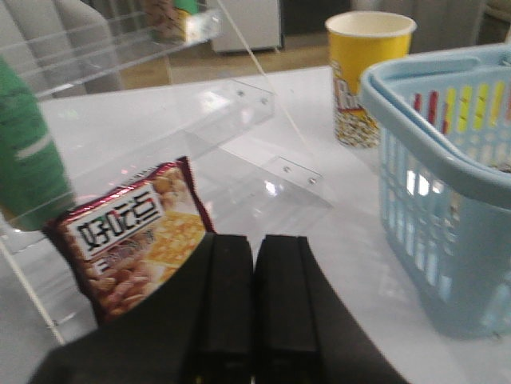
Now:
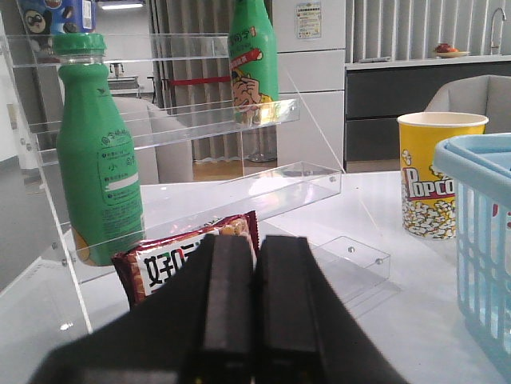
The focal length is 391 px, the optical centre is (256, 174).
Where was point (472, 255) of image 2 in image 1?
[392, 184]
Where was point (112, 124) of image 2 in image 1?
[5, 84]
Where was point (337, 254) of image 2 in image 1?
[274, 173]
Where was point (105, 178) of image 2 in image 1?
[12, 147]
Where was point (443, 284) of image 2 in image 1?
[368, 196]
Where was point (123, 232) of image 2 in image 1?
[47, 197]
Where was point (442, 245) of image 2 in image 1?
[370, 153]
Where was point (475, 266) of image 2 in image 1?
[394, 193]
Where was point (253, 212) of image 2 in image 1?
[186, 158]
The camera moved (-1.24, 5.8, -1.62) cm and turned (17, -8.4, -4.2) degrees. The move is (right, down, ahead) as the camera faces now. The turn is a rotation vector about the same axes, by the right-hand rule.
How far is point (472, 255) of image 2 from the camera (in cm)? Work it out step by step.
Match in image 1: (392, 184)
Lens distortion: small
With the camera's turn undone = (392, 184) rotated by (-17, 8.4, 4.2) degrees = (465, 324)
Shift in y = 324 − 255 = 69 px
Pixels from centre = 324 − 174 = 150 px
Depth = (focal length × move down − pixels from centre × move ahead) ÷ shift = (391 × 5.8 − 150 × (-1.62)) ÷ 69 = (2267.8 − (-243)) ÷ 69 = 2510.8 ÷ 69 = 36.4 cm
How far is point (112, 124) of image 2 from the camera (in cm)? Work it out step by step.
Match in image 1: (5, 84)
Lens distortion: small
With the camera's turn undone = (5, 84) rotated by (-17, 8.4, 4.2) degrees = (87, 190)
Shift in y = 190 − 124 = 66 px
Pixels from centre = 190 − 174 = 16 px
Depth = (focal length × move down − pixels from centre × move ahead) ÷ shift = (391 × 5.8 − 16 × (-1.62)) ÷ 66 = (2267.8 − (-25.92)) ÷ 66 = 2293.72 ÷ 66 = 34.8 cm
